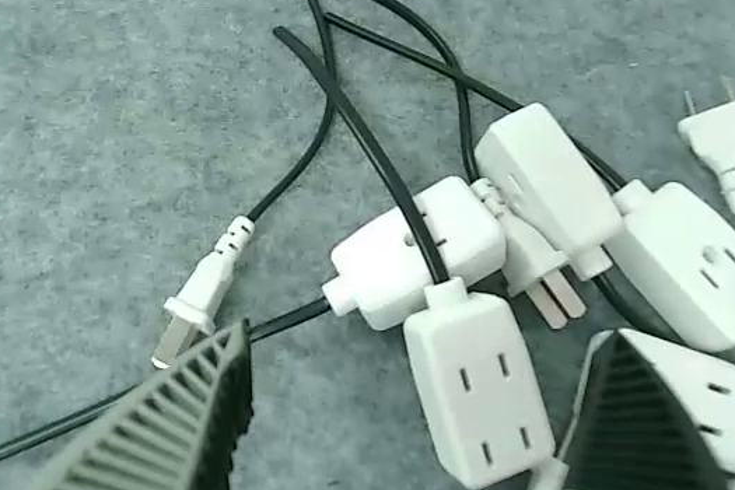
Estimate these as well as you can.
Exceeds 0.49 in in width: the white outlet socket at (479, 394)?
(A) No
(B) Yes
(B)
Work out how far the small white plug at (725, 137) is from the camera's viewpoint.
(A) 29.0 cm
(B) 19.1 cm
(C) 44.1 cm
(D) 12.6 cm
(B)
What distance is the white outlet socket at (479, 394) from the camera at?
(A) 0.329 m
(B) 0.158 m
(B)
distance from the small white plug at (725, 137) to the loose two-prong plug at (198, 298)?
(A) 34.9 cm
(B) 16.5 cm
(B)
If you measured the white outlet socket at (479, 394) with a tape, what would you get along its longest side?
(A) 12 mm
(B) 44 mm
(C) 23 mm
(B)
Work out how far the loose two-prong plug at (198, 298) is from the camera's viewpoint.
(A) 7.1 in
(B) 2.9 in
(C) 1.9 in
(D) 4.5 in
(A)
